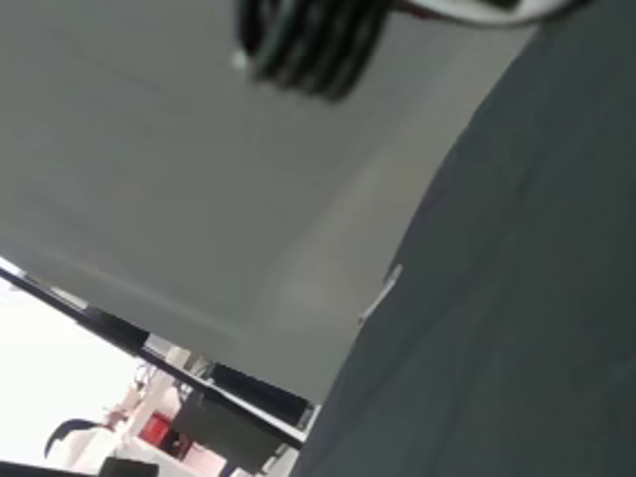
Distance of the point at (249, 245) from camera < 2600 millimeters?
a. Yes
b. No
a

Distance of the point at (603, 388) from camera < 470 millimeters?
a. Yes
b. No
a

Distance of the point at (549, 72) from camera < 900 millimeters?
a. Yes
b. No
a

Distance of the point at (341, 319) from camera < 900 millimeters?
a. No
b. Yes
a

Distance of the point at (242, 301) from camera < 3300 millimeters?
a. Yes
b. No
a

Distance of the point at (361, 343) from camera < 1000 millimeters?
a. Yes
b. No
a

